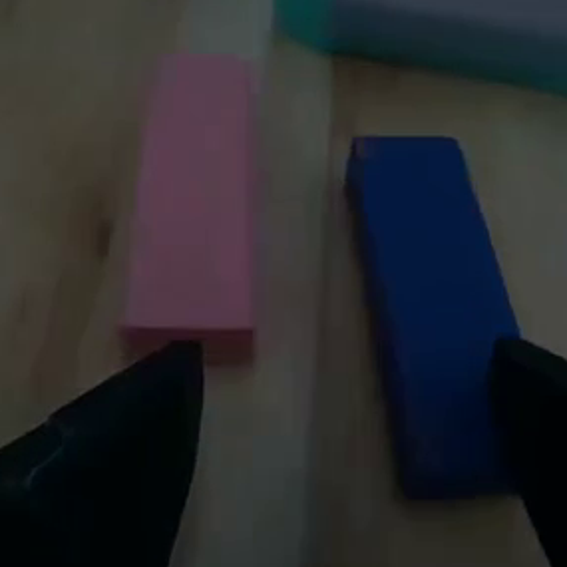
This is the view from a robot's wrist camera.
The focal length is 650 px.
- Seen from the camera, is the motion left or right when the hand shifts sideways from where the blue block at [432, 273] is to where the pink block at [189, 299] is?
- Left.
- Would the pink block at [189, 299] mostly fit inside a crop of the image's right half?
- No.
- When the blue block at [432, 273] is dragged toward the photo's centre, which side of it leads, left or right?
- Left.
